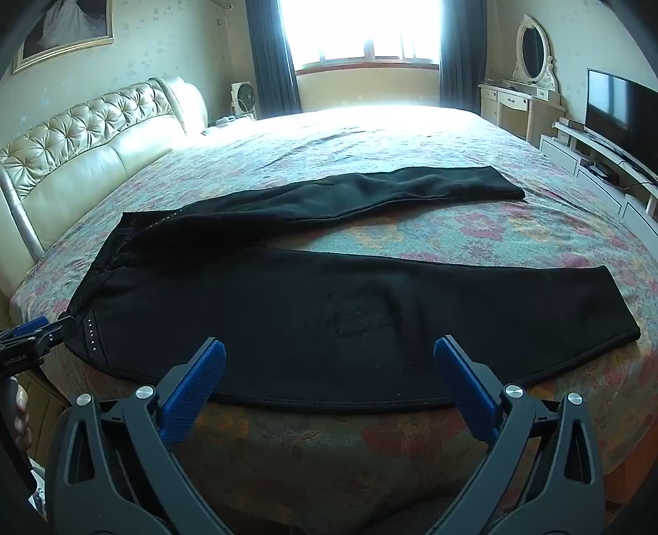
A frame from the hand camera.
Along the camera's viewing axis, point (372,50) is 229 cm out.
The photo places point (445,249) at a depth of 29 cm.
Between point (162,250) and point (400,315), the one lying at greater depth is point (162,250).
The range from the camera to point (253,386) is 19 cm.
Taking depth into account, point (372,50) and point (400,315) are 347 cm apart.
The distance between the lens and point (458,386) is 8 cm.
The distance of point (298,205) from point (162,250) is about 25 cm.
